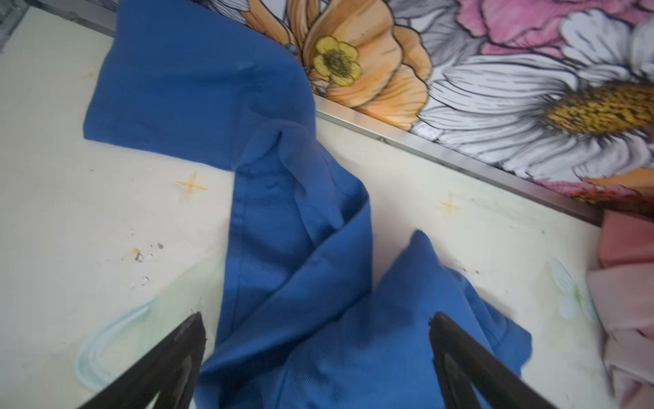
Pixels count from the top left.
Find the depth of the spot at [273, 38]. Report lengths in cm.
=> That's 26.3 centimeters.
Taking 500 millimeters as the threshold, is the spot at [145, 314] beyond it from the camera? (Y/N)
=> N
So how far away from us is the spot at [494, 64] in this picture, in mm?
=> Somewhere near 225 millimeters.
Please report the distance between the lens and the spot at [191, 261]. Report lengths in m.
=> The camera is 0.231 meters from the spot at [191, 261].
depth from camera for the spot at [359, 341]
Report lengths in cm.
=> Roughly 17.8 centimeters.
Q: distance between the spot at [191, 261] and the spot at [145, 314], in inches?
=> Straight line: 2.2 inches.
